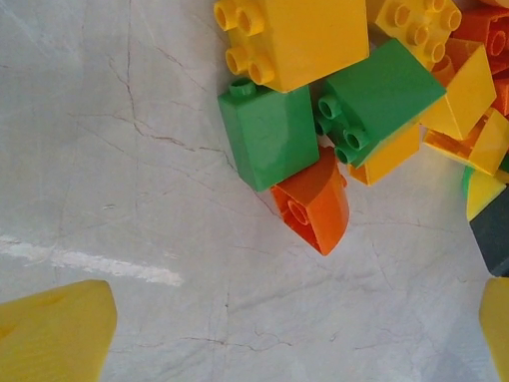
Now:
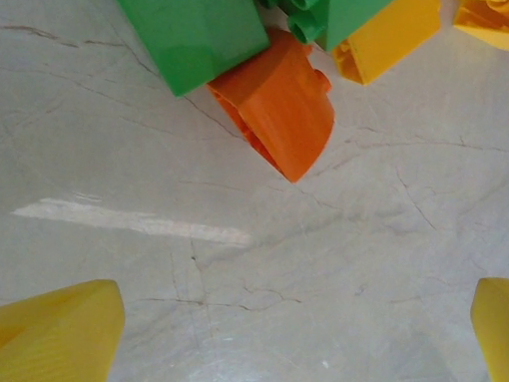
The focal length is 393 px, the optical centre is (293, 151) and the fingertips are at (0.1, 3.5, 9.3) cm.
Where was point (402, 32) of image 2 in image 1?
[397, 153]
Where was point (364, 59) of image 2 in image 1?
[371, 169]
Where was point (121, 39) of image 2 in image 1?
[221, 146]
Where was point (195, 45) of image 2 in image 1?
[277, 160]
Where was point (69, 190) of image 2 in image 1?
[161, 249]
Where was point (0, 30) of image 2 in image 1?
[153, 139]
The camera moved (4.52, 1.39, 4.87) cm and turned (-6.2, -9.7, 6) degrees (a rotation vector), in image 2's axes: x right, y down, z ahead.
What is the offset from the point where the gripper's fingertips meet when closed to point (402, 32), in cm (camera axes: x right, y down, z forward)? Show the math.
Same point in image 1: (397, 153)
Lens distortion: small
Without the rotation = (397, 153) rotated by (6.2, 9.7, -6) degrees = (471, 94)
Shift in x = 471 − 402 = 69 px
Pixels from centre = 471 − 293 = 178 px
Depth = (focal length × move right − pixels from centre × move ahead) ÷ shift = (393 × 4.52 − 178 × 4.87) ÷ 69 = (1776.36 − 866.86) ÷ 69 = 909.5 ÷ 69 = 13.2 cm
Right of the camera = (x − centre x) × depth ÷ focal length = (402 − 293) × 13.2 ÷ 393 = 3.7 cm
Down from the camera = (y − centre y) × depth ÷ focal length = (32 − 151) × 13.2 ÷ 393 = -4.0 cm
Offset = (right, down, depth) − fingertips = (3.7, -4.0, 13.2) − (0.1, 3.5, 9.3) = (3.6, -7.5, 3.9) cm
If I closed now, would that point be between the fingertips? no
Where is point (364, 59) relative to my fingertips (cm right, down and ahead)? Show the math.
Same point in image 1: (371, 169)
Lens distortion: small
Without the rotation = (371, 169) rotated by (6.2, 9.7, -6) degrees = (443, 114)
Shift in x = 443 − 364 = 79 px
Pixels from centre = 443 − 293 = 150 px
Depth = (focal length × move right − pixels from centre × move ahead) ÷ shift = (393 × 4.52 − 150 × 4.87) ÷ 79 = (1776.36 − 730.5) ÷ 79 = 1045.86 ÷ 79 = 13.2 cm
Right of the camera = (x − centre x) × depth ÷ focal length = (364 − 293) × 13.2 ÷ 393 = 2.4 cm
Down from the camera = (y − centre y) × depth ÷ focal length = (59 − 151) × 13.2 ÷ 393 = -3.1 cm
Offset = (right, down, depth) − fingertips = (2.4, -3.1, 13.2) − (0.1, 3.5, 9.3) = (2.3, -6.6, 3.9) cm
If I closed now, would that point be between the fingertips? no
